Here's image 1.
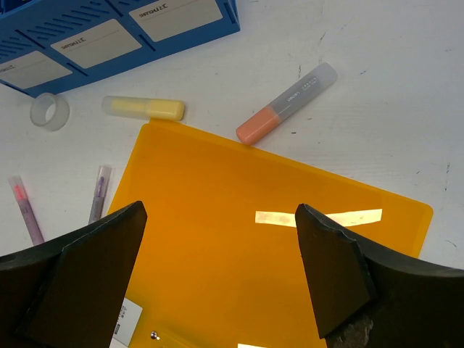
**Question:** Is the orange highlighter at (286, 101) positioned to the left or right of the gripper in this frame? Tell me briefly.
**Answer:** Right for the orange highlighter at (286, 101).

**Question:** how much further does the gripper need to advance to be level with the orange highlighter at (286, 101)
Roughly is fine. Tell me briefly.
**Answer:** Approximately 16 centimetres.

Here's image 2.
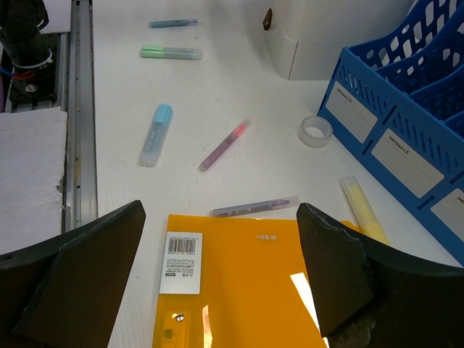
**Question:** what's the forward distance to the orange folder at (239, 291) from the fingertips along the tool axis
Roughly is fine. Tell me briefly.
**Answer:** About 2 centimetres.

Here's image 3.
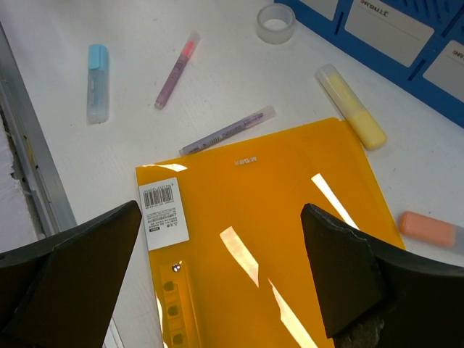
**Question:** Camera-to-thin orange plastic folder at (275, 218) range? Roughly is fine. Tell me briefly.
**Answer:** 29 centimetres.

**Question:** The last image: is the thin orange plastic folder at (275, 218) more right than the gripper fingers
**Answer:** Yes.

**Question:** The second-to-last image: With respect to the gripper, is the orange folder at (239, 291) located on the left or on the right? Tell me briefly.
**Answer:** I'd say right.

